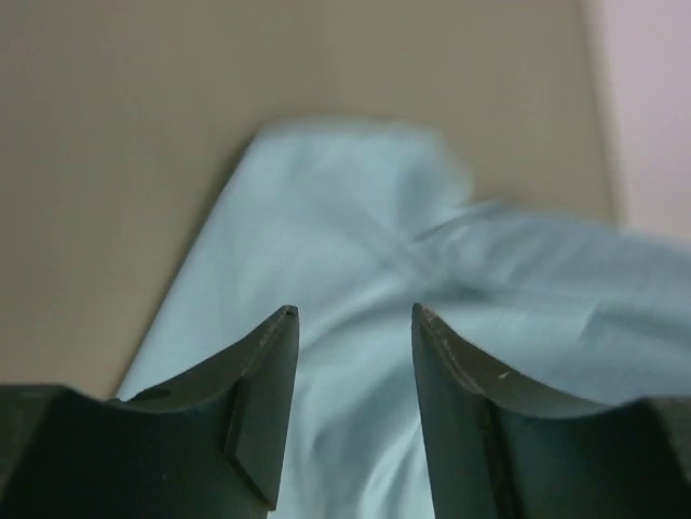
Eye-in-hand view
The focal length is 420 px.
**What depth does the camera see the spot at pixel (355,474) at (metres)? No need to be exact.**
0.34 m

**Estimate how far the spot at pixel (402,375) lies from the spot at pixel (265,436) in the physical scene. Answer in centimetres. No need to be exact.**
28 cm

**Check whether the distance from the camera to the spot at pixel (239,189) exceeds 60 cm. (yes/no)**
No

